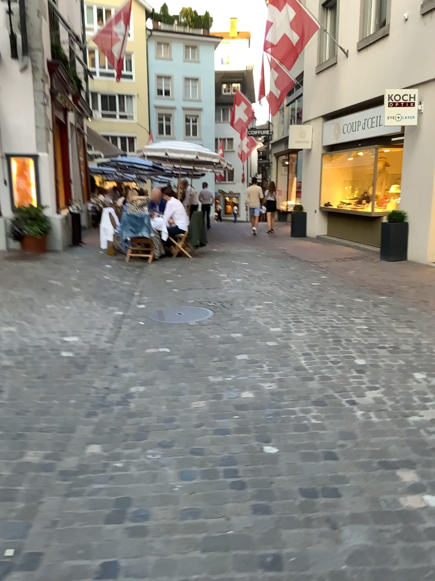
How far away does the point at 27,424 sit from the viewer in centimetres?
275

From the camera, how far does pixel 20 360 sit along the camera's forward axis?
369 cm

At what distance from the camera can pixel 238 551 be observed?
1.80 metres

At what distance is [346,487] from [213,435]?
774 mm

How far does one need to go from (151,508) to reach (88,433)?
2.55 ft

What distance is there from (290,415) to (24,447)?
1482mm

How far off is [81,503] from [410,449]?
5.39 feet

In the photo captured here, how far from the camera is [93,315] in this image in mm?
4984

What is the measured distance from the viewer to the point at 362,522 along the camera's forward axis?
1948mm

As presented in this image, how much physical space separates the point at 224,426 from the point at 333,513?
87cm

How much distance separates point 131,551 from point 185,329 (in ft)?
9.32

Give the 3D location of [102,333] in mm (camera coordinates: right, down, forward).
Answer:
(-1059, 457, 4430)

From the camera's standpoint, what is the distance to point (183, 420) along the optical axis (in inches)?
112

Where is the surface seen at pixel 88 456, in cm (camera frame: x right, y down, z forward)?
(-66, 88, 245)

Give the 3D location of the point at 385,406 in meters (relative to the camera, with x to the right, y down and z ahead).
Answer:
(1.04, 0.75, 2.97)

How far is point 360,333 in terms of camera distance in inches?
175

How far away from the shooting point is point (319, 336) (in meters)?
4.34

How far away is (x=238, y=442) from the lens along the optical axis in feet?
8.38
